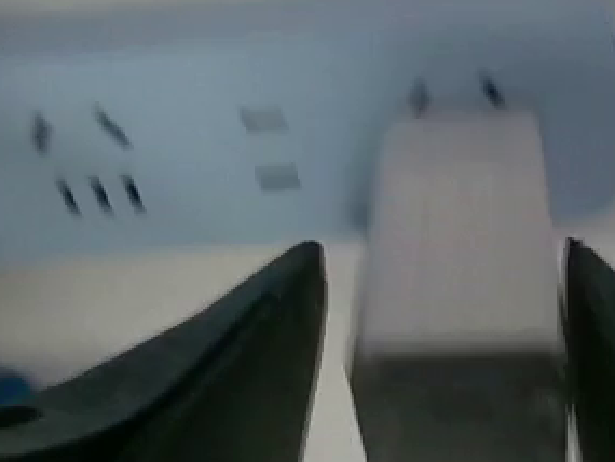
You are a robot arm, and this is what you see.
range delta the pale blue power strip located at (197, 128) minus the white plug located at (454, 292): 0.05 meters
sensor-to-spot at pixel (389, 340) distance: 0.10 meters
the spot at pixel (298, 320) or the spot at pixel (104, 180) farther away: The spot at pixel (104, 180)
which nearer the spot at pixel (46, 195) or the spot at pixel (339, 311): The spot at pixel (46, 195)
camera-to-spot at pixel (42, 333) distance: 0.24 meters
